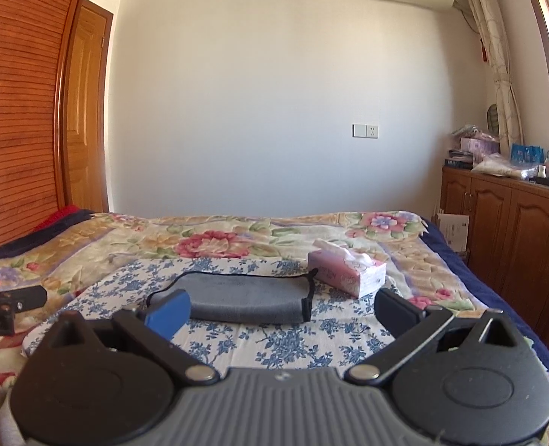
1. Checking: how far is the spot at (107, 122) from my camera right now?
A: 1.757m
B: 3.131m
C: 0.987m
A: 1.757m
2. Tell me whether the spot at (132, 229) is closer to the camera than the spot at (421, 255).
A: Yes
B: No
B: No
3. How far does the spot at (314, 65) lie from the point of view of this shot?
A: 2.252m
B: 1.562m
B: 1.562m
